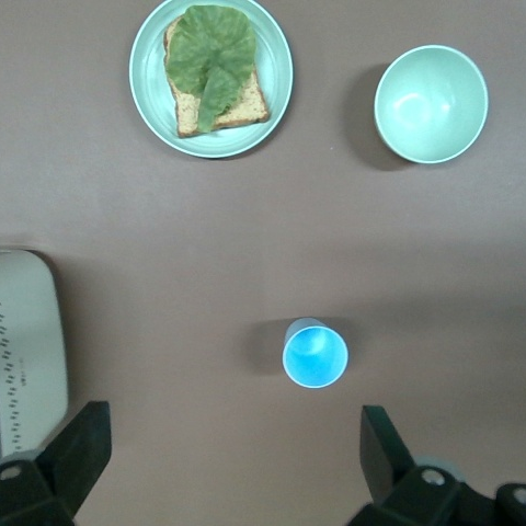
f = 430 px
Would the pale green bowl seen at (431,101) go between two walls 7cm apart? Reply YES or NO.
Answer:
NO
